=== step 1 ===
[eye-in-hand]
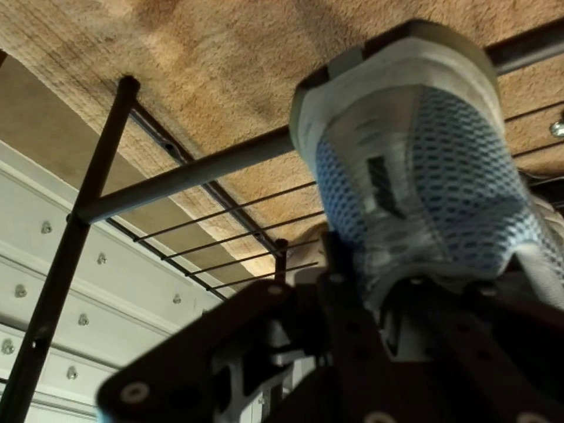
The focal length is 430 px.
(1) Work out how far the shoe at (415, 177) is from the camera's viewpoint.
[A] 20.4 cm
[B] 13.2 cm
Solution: [B]
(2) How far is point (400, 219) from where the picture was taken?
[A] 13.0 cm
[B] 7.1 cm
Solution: [A]
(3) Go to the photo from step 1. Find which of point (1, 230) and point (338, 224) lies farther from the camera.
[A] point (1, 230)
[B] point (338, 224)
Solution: [A]
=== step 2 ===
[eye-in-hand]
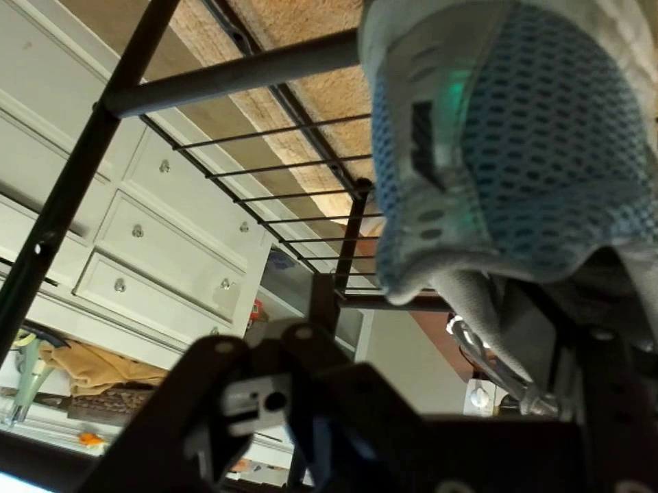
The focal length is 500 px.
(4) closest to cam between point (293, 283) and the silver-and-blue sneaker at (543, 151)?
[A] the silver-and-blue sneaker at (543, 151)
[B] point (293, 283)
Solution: [A]
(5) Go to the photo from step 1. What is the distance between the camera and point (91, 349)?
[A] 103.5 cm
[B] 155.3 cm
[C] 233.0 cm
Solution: [B]
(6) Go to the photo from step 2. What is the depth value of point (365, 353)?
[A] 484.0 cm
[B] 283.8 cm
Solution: [B]
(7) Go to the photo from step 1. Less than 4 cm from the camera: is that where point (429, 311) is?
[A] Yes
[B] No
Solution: [B]
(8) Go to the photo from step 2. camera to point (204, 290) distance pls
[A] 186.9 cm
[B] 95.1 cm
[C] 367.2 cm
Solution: [A]
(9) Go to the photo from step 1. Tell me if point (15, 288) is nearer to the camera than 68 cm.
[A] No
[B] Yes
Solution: [A]
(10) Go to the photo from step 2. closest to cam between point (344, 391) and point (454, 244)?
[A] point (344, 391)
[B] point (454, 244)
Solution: [A]
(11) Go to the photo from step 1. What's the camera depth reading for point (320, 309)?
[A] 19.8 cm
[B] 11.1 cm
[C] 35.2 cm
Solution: [B]
